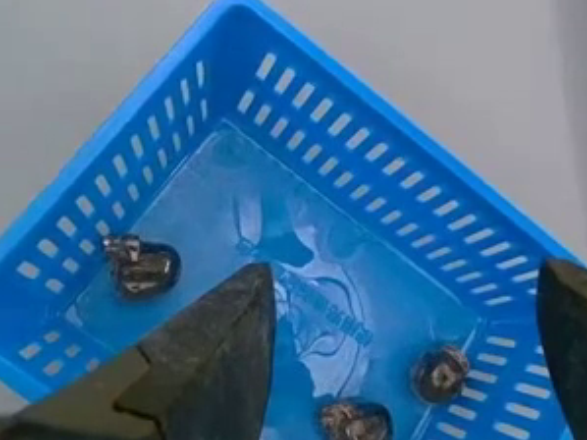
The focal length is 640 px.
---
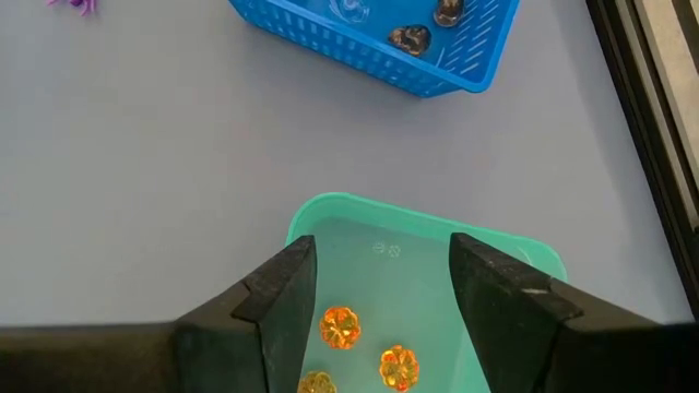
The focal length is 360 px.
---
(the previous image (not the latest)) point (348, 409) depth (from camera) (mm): 207
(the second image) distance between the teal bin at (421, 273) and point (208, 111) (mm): 159
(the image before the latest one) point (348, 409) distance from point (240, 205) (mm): 76
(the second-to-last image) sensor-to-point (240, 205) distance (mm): 220
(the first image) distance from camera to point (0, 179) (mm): 206
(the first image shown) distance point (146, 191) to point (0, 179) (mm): 46
